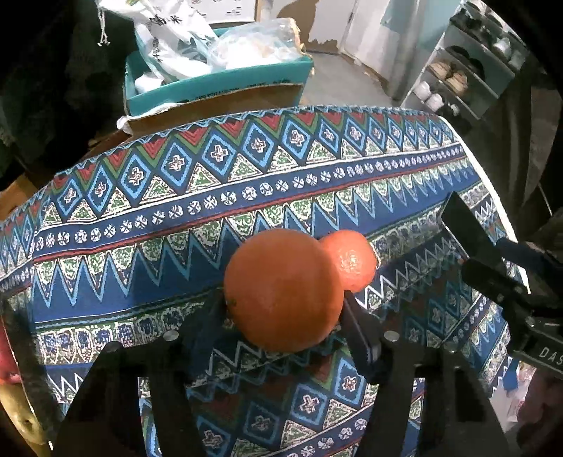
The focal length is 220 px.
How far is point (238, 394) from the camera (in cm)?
11.2
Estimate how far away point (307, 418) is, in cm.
11.2
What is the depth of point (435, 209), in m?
0.209
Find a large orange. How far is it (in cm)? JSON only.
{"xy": [284, 292], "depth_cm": 8.9}
